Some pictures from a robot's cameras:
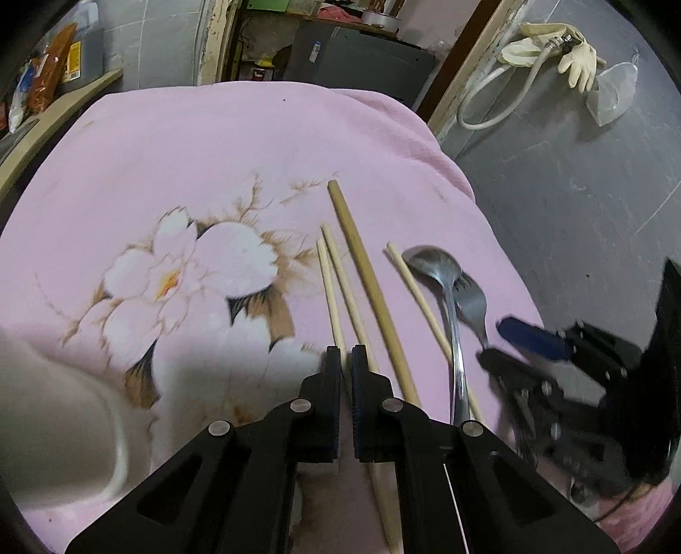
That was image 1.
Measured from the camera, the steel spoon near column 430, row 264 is 165 millimetres away.
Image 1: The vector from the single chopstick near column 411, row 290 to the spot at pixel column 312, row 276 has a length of 62 millimetres.
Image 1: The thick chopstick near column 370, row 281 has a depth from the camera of 151 millimetres.
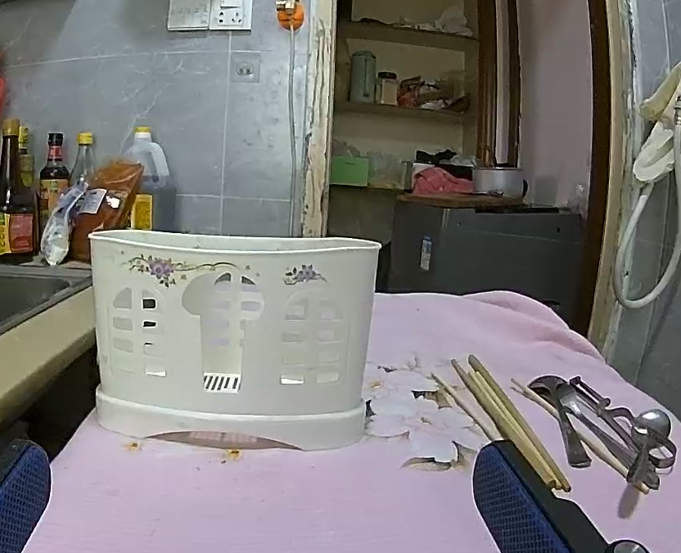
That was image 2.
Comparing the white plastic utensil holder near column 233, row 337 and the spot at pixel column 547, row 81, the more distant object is the spot at pixel column 547, row 81.
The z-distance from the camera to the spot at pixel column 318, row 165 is 978 millimetres.
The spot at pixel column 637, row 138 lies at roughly 988 millimetres from the camera.
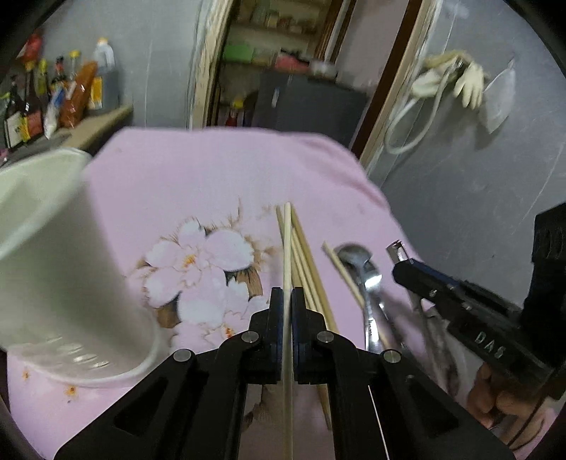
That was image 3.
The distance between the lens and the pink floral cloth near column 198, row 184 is 245 millimetres.
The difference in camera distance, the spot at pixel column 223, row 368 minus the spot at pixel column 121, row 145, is -203 millimetres.
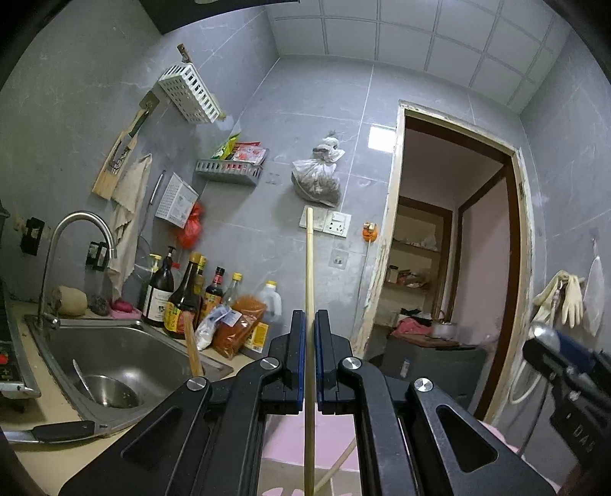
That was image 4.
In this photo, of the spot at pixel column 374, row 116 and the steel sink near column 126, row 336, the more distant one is the spot at pixel column 374, row 116.
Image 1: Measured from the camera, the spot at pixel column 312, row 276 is 145 millimetres away.
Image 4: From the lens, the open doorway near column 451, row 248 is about 1884 millimetres away.
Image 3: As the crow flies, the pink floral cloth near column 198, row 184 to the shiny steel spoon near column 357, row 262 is 203 millimetres.
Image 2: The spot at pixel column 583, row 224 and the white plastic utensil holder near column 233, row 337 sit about 1426 millimetres from each other.
